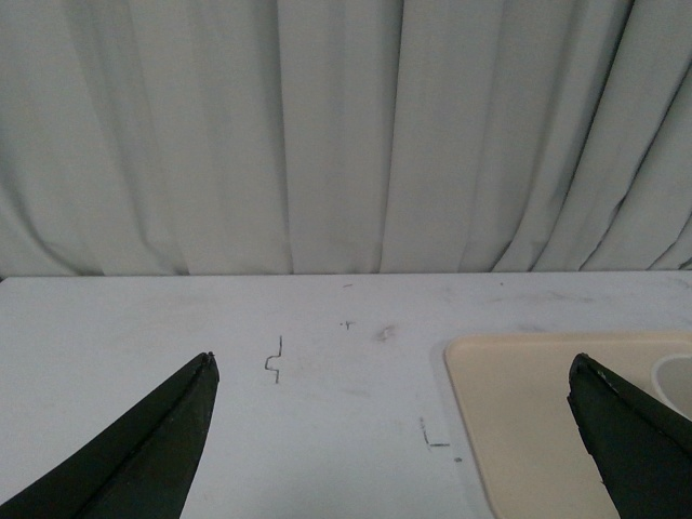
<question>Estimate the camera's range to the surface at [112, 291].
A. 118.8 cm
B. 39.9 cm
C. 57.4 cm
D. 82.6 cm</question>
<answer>C. 57.4 cm</answer>
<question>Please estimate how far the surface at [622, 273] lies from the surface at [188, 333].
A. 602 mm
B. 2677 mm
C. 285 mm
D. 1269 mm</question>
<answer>A. 602 mm</answer>
